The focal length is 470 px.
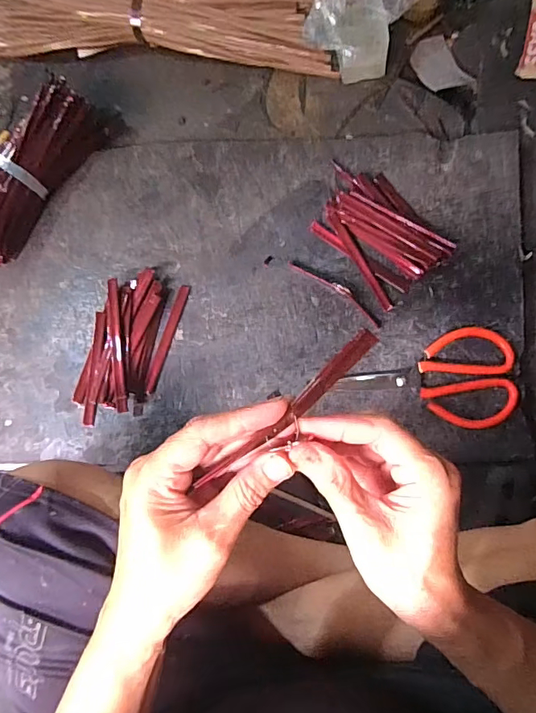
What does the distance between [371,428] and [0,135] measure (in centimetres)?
72.0

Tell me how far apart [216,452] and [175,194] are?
0.46 m

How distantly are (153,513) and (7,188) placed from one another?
0.55 m

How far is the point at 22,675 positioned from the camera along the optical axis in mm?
371

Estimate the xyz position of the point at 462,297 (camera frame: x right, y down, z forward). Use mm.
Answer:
(235, -69, 565)

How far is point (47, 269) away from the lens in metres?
0.65

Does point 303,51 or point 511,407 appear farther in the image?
point 303,51

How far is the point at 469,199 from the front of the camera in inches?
22.86

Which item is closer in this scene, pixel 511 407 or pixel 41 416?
pixel 511 407

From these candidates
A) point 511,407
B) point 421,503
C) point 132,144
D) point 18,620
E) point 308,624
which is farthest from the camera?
point 132,144

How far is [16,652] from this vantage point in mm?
368

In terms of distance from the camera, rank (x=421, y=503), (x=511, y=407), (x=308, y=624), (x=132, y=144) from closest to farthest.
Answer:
(x=421, y=503)
(x=308, y=624)
(x=511, y=407)
(x=132, y=144)

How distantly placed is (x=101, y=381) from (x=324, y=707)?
429 mm

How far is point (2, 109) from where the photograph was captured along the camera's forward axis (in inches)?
29.11

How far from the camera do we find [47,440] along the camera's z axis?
1.945 ft

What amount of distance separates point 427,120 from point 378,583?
0.60 m

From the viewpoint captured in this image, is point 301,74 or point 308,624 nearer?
point 308,624

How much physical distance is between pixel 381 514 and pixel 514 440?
0.35 meters

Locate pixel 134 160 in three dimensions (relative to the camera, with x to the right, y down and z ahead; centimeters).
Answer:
(-17.7, -25.9, 65.6)

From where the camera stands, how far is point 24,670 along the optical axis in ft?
1.22

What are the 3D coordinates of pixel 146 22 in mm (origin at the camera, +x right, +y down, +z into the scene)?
(-169, -463, 703)

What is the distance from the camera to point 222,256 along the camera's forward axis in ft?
2.03

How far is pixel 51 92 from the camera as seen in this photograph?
620 mm
